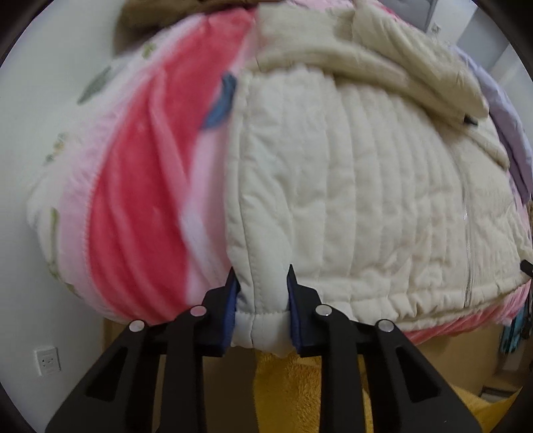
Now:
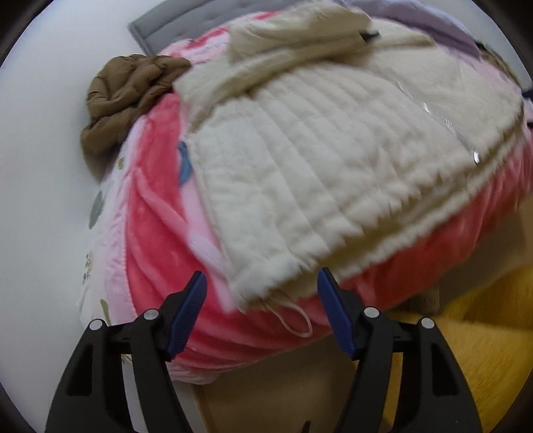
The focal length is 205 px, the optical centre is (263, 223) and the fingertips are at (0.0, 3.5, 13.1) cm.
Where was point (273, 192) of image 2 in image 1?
[306, 229]
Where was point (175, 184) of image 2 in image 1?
[196, 123]
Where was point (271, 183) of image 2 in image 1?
[310, 213]
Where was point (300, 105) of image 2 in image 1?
[384, 139]
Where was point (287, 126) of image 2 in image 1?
[362, 150]
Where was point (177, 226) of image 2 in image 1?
[174, 180]
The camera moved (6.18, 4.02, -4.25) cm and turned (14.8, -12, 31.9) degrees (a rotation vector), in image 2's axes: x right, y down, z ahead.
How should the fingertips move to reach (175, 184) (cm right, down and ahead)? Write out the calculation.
Match in image 1: (196, 123)
Lens distortion: significant, but it mostly cancels in the depth
Without the rotation = (196, 123) rotated by (-14.8, 12, -31.9) degrees = (218, 216)
Parallax in x = 218 - 175 = 43 px
Pixels from centre = 218 - 263 = -45 px
Depth = (focal length × move right - pixels from centre × move ahead) / parallax = (205 × 6.18 - (-45) × (-4.25)) / 43 = (1266.9 - 191.25) / 43 = 1075.65 / 43 = 25.0 cm
Right of the camera ≈ -11.7 cm
Down from the camera ≈ -5.2 cm
From the fingertips = (right, down, depth) - fingertips = (-11.7, -5.2, 25.0) - (0.0, 3.5, 13.1) = (-11.7, -8.7, 11.9) cm
Between the fingers? no
